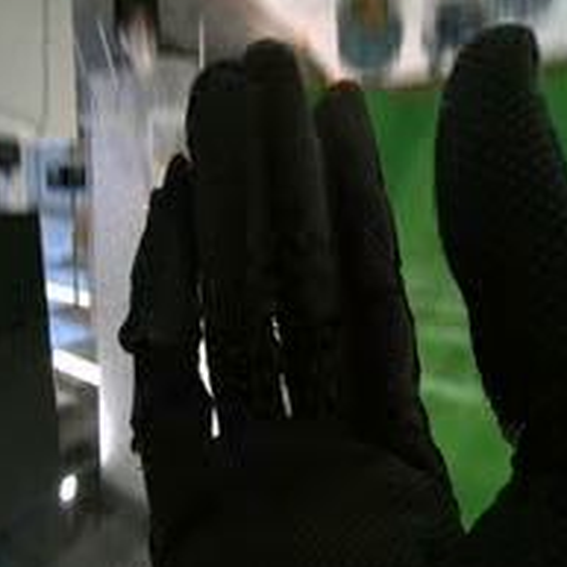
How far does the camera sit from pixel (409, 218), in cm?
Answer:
123.4cm
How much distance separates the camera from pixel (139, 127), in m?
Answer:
2.765m
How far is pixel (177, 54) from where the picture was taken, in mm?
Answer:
2621mm
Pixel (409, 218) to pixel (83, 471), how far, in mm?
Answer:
3594mm
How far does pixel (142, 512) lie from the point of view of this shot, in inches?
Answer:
123.3in
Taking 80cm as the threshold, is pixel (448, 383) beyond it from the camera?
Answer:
yes
